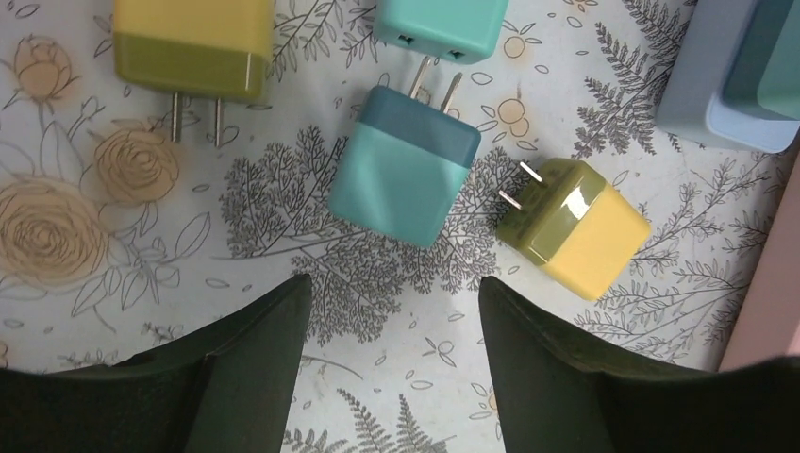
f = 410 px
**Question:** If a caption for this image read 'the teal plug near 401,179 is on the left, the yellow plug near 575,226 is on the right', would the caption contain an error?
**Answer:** No

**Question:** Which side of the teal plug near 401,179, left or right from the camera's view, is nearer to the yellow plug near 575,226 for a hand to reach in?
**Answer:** Right

